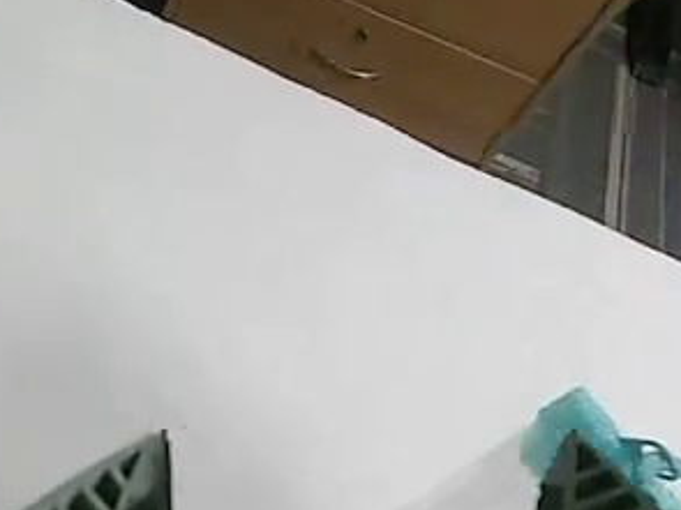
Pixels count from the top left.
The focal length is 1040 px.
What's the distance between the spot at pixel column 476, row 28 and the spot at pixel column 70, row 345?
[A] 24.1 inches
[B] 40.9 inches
[B]
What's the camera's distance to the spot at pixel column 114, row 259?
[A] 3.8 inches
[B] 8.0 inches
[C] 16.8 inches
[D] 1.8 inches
[C]
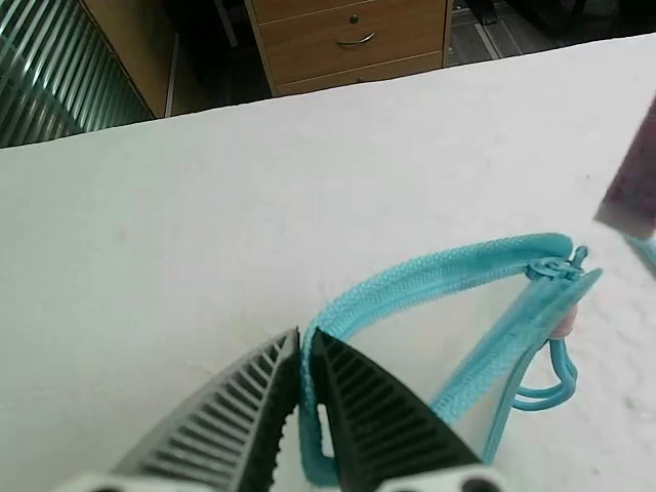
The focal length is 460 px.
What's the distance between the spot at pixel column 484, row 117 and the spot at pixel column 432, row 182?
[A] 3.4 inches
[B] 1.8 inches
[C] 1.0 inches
[A]
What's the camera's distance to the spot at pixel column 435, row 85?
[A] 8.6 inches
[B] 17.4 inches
[B]
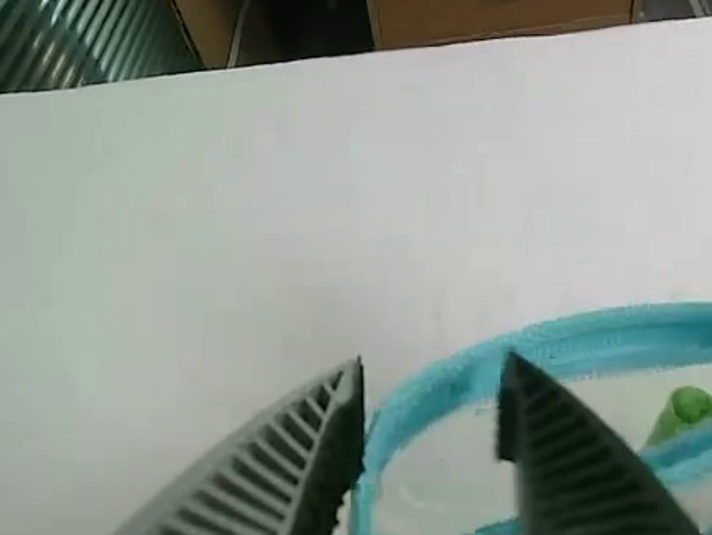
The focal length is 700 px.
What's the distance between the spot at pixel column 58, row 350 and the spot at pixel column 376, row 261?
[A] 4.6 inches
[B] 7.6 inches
[B]
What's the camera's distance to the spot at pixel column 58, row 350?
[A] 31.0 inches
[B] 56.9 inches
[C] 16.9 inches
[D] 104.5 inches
[C]
